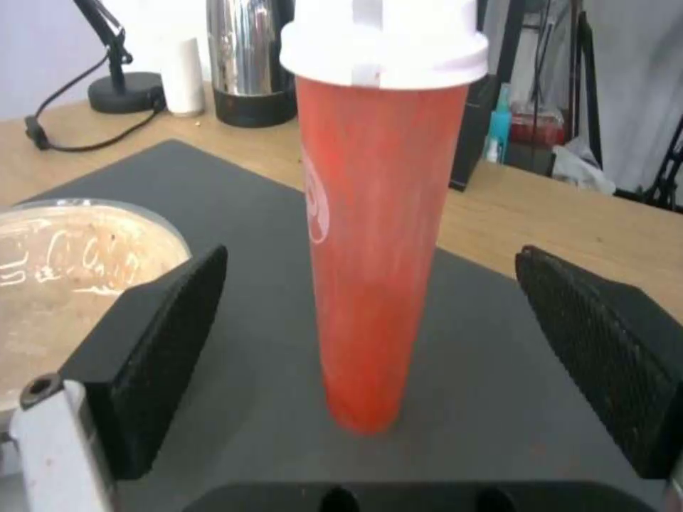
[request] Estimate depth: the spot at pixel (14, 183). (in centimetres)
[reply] Around 44.0 cm
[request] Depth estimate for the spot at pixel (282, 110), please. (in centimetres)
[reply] Around 61.6 cm
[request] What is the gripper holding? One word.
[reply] Nothing
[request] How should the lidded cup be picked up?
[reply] Grip it gently around the middle of its body and keep it upright.
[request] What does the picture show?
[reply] A tall red cup with a white lid stands on a dark mat on a wooden table between two black gripper fingers, with a round beige dish to the left.
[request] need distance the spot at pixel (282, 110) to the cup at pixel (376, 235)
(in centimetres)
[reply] Around 51.6 cm
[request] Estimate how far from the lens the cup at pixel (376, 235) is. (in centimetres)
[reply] Around 15.1 cm
